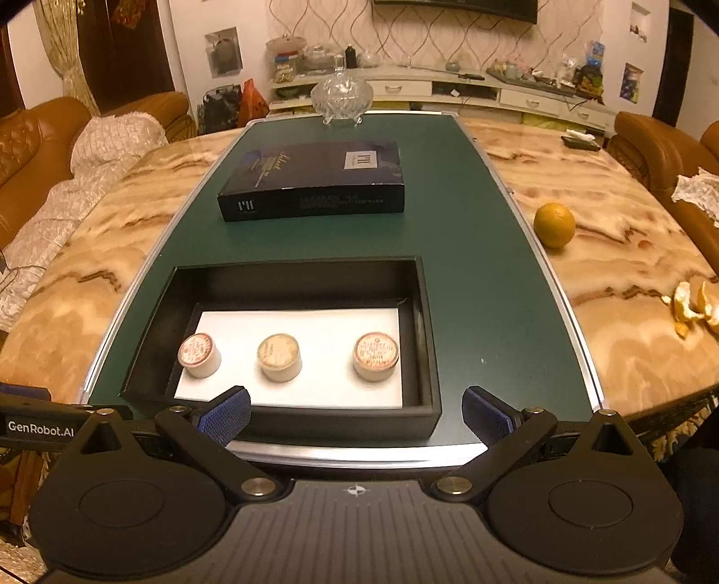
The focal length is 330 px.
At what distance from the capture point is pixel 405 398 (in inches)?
11.16

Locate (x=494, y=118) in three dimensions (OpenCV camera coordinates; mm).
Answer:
(898, -1239, 1797)

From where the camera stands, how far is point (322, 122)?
74.7 cm

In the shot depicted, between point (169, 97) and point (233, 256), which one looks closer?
point (233, 256)

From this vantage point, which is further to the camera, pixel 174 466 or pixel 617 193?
pixel 617 193

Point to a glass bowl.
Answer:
(342,96)

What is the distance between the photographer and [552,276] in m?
0.368

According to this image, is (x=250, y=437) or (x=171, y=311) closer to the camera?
(x=250, y=437)

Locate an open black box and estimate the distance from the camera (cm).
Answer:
(287, 415), 22.4 cm

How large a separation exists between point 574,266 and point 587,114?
85.64 inches

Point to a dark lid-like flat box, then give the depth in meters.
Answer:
[314,179], 0.448 meters

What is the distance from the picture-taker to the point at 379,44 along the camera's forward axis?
1.710 m

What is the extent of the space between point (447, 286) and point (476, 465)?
1.052 feet

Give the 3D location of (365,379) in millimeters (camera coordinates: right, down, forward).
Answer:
(8, 63, 296)

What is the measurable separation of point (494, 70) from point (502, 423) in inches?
95.51

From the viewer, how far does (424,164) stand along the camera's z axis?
0.565m

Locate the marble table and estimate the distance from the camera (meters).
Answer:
(629, 314), 0.340 meters

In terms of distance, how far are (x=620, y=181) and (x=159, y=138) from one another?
67.35 inches

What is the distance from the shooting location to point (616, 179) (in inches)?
23.42

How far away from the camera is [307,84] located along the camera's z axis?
173.1 centimetres

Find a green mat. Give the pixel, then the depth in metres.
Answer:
(476, 269), 0.384 metres

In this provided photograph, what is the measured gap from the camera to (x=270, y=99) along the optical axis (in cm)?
188.5
